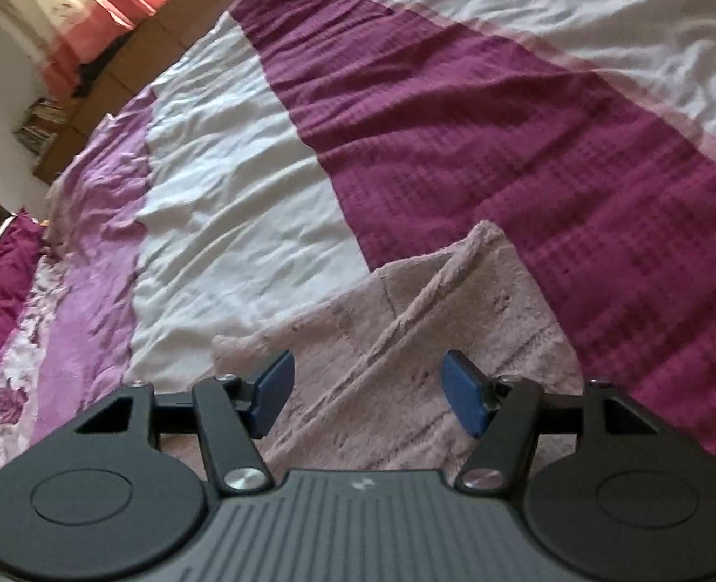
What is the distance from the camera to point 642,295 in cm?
13.5

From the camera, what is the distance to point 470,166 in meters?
0.218

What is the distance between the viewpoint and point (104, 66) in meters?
1.672

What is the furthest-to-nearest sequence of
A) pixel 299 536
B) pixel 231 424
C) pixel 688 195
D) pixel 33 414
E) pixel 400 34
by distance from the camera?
pixel 33 414, pixel 400 34, pixel 688 195, pixel 231 424, pixel 299 536

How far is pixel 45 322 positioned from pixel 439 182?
3.175ft

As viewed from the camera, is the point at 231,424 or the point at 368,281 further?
the point at 368,281

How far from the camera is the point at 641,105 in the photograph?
0.524 ft

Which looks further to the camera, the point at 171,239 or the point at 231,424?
the point at 171,239

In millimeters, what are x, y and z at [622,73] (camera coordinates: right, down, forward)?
(154, -123, 171)

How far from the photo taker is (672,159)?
142 mm

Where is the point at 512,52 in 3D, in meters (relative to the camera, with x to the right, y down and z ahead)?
(0.108, -0.165, 0.230)

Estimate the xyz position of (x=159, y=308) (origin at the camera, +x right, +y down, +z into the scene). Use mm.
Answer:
(-207, 20, 387)

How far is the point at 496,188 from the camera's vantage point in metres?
0.204

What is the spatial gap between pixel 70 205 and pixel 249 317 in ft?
3.305

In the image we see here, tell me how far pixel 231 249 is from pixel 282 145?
0.110 meters

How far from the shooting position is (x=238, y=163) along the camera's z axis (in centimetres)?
40.2

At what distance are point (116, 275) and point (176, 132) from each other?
0.899 ft

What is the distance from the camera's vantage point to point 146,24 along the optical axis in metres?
1.572

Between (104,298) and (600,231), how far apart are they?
62.1 cm

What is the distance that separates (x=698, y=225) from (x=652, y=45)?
0.133m

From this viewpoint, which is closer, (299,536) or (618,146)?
(299,536)

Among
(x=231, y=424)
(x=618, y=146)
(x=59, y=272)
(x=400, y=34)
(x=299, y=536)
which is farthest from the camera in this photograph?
(x=59, y=272)

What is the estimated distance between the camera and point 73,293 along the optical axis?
2.249 ft
